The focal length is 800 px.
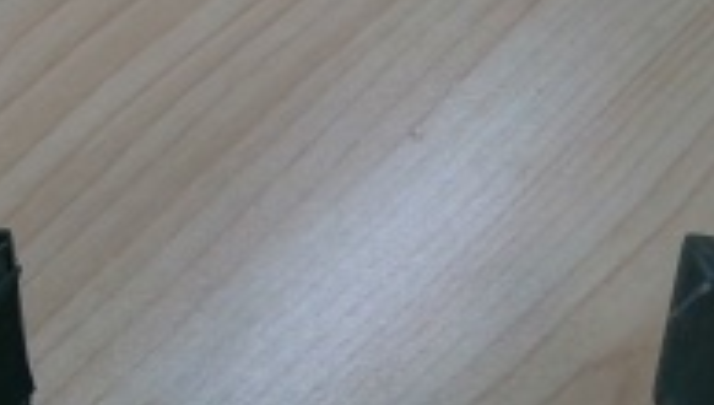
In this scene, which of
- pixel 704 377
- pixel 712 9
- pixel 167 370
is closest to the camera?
pixel 704 377

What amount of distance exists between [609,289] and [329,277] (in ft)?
0.158

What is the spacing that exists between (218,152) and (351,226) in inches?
1.16

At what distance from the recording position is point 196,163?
0.493 feet

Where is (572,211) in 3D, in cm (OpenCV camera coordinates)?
(3.9, 0.2, 14.9)

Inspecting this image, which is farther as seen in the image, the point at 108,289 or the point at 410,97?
the point at 410,97

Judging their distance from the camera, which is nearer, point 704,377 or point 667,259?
point 704,377

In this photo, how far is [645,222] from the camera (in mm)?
148

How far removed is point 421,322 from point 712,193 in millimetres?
61

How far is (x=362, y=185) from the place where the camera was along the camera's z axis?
0.149 metres

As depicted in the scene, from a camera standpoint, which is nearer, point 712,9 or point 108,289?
point 108,289

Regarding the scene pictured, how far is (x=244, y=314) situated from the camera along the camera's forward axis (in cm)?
13.4

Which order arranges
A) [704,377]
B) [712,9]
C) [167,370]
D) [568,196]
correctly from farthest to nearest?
[712,9]
[568,196]
[167,370]
[704,377]

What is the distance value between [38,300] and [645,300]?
0.104m

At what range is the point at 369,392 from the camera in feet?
0.420

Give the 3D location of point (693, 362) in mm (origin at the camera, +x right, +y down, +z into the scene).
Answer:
(40, 19, 97)

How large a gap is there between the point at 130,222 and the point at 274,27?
5.3 centimetres

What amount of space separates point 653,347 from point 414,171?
0.052 metres

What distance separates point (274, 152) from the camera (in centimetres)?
15.2

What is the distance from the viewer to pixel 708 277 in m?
0.093

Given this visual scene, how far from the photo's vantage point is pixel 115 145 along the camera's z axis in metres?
0.151

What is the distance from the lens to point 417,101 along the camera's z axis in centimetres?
16.1

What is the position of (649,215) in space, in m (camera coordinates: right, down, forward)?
(0.052, 0.003, 0.149)
